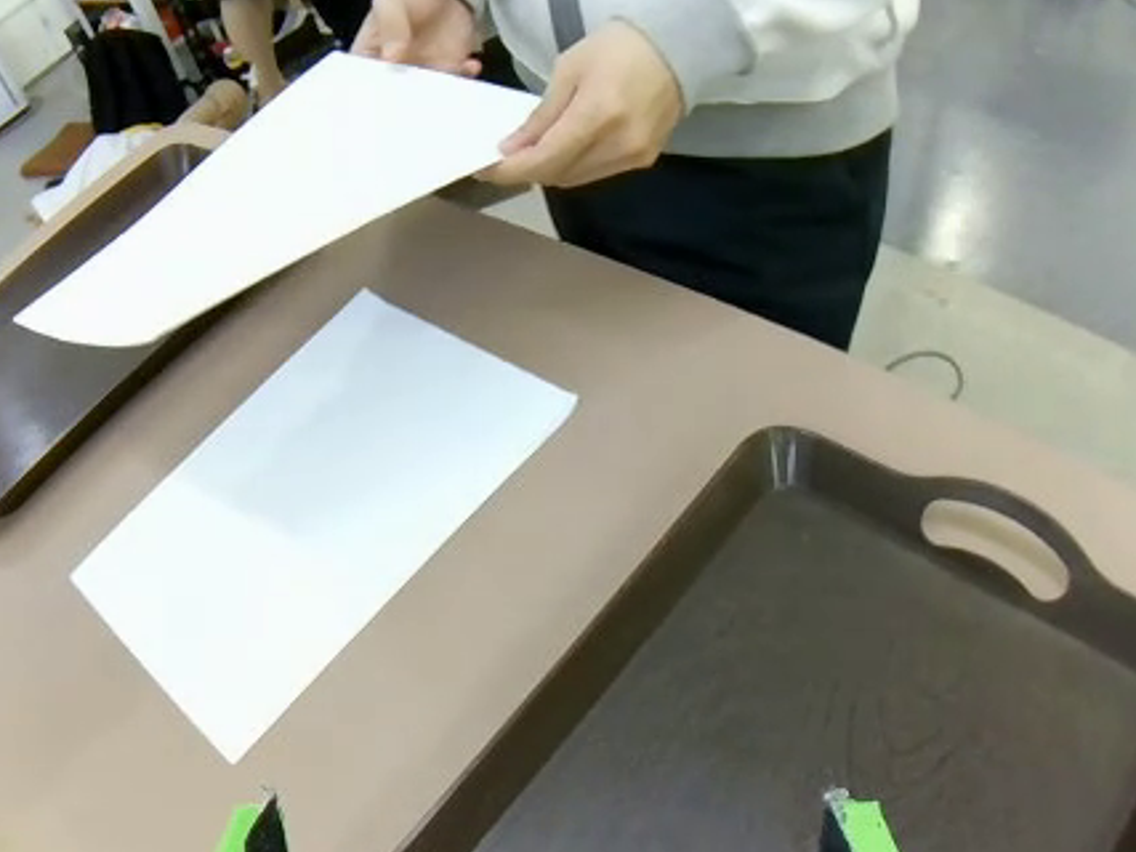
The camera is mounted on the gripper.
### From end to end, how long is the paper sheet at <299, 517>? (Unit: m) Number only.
0.295

